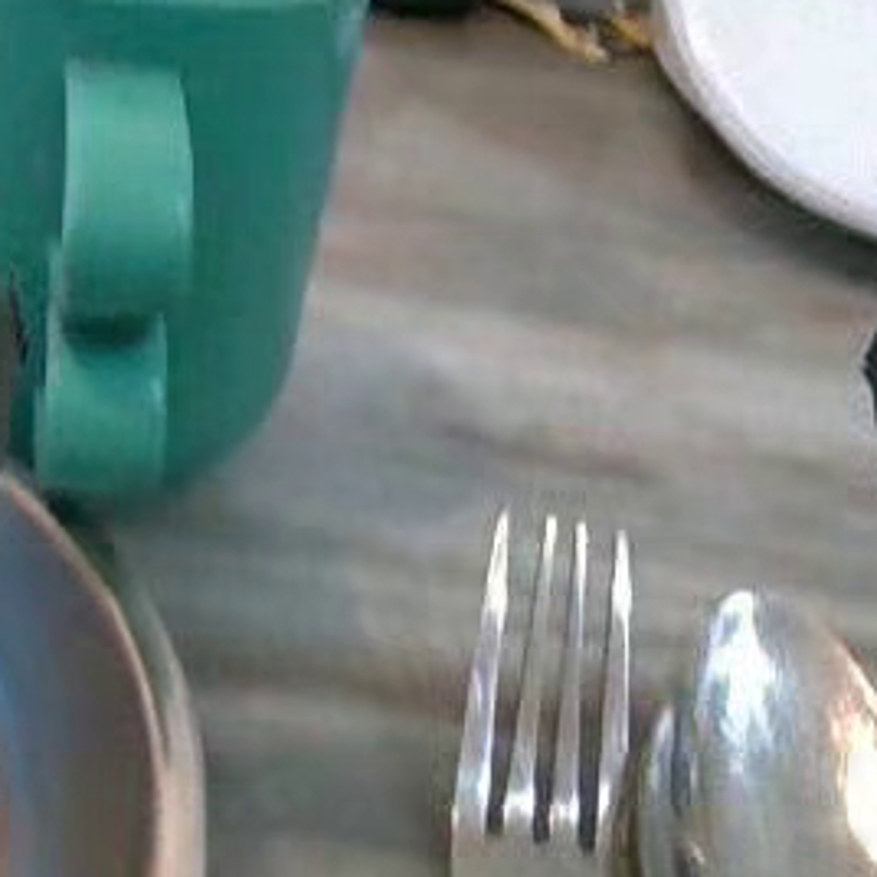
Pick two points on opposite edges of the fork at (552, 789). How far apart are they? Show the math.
True size ~ 2.2 cm
Opposite edges: (457, 784), (617, 793)
Apparent size = sqrt((617 - 457)**2 + (793 - 784)**2) = 160 px
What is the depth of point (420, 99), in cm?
46.0
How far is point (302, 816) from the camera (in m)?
0.17
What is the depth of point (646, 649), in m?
0.21
